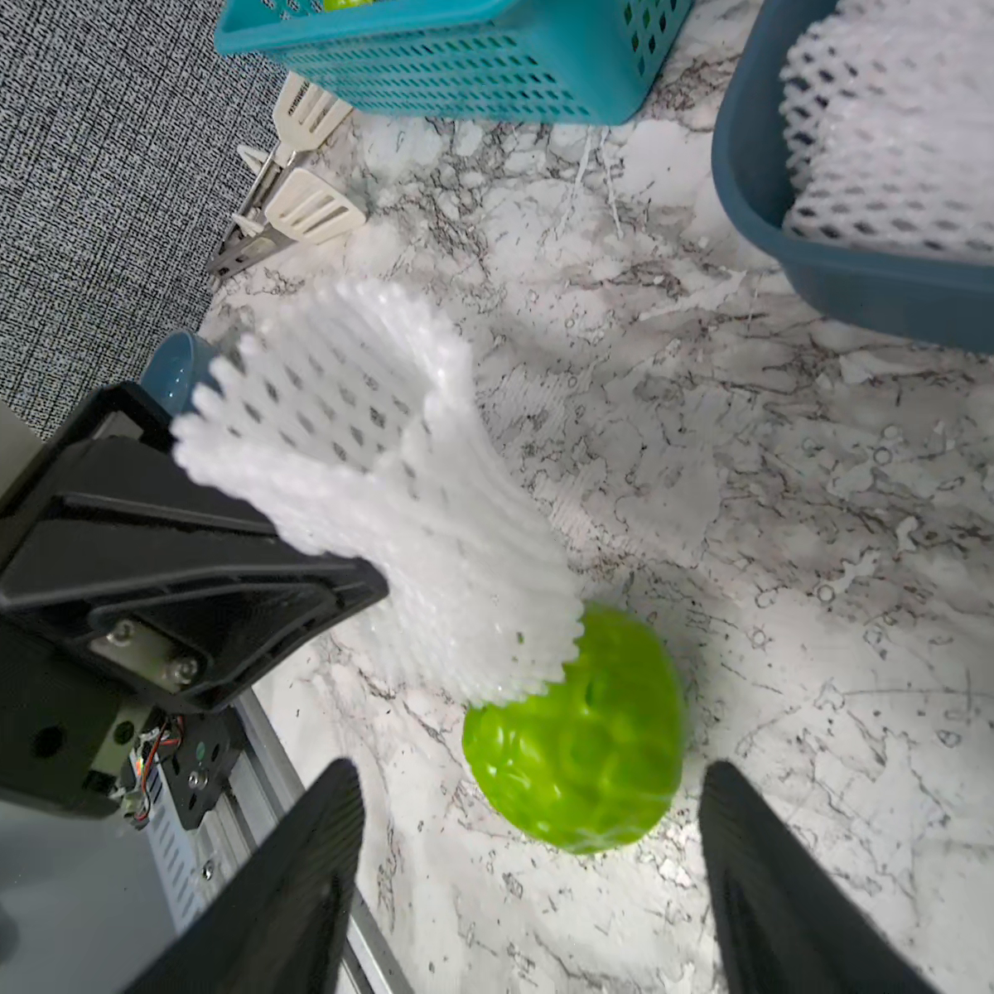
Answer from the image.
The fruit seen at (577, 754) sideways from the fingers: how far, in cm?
Right 1.0 cm
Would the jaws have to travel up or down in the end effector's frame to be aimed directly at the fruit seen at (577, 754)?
Down
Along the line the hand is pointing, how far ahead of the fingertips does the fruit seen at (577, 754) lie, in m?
0.049 m
